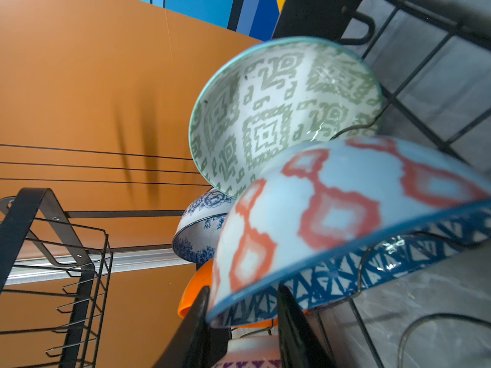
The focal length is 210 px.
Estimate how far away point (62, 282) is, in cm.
54.7
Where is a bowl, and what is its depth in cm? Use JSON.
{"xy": [297, 88], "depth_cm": 15.4}
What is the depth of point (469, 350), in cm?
9.6
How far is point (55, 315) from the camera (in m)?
0.508
